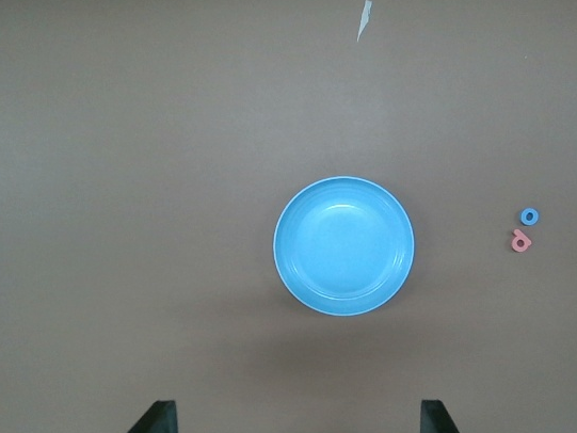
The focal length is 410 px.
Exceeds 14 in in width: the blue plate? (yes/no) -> no
